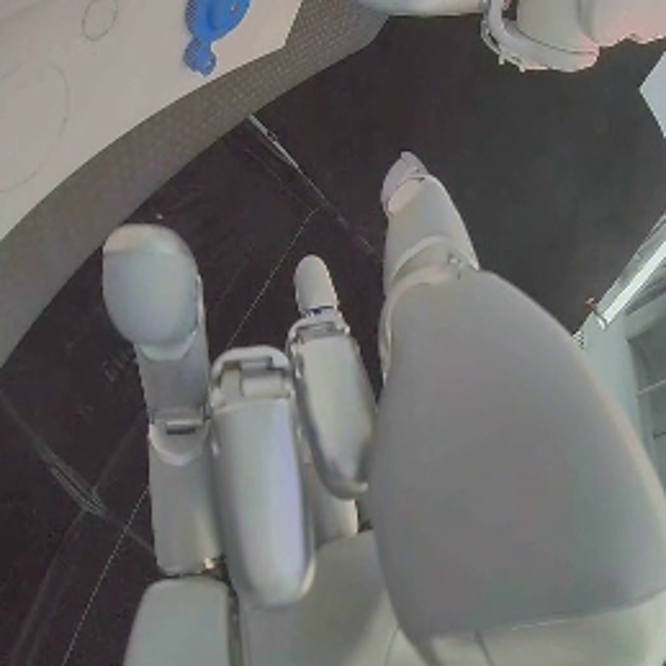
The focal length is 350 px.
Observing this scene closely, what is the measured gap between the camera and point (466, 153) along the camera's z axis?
92.4 centimetres

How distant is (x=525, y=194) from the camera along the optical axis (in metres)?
0.930

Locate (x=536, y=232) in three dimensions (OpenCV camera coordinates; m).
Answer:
(0.647, -0.264, 0.966)

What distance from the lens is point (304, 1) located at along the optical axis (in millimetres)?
330

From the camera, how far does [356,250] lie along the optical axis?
1.015 m

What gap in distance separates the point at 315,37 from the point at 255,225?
48.7cm

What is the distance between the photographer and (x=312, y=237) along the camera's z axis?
948 millimetres

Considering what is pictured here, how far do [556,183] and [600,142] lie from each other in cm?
19.7

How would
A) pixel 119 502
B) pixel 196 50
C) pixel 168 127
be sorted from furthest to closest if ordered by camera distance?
pixel 119 502, pixel 168 127, pixel 196 50

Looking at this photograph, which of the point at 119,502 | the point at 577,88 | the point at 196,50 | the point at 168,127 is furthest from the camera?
the point at 577,88

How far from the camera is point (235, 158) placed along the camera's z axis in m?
0.854

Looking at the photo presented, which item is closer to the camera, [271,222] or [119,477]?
[119,477]

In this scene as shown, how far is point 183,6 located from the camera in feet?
0.641

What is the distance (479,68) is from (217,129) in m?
0.820

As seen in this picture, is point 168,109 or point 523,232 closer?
point 168,109

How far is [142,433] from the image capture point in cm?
68.3

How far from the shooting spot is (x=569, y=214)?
92.2 cm

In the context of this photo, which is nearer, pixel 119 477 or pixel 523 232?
pixel 119 477

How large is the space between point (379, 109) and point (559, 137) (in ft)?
1.860

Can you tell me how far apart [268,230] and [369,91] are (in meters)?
0.427

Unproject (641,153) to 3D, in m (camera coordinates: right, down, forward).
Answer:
(1.006, -0.497, 0.782)

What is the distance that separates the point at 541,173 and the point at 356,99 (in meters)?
0.601

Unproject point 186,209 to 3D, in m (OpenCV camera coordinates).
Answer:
(-0.352, -0.225, 0.777)
